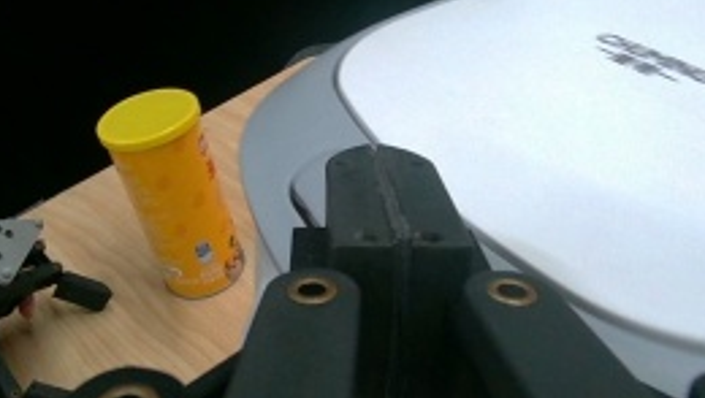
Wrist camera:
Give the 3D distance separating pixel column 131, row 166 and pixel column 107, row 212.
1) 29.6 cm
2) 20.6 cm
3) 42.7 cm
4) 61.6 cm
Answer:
2
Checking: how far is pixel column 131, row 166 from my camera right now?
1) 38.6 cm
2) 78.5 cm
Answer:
1
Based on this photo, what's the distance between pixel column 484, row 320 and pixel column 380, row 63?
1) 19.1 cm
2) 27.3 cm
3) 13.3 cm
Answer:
3
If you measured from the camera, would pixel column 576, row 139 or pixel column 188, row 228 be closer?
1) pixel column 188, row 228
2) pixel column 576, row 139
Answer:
2
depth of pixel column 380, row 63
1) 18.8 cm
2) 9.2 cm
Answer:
1
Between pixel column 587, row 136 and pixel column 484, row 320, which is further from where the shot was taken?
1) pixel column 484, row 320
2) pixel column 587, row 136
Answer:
2
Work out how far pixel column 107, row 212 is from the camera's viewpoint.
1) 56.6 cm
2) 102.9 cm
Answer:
1
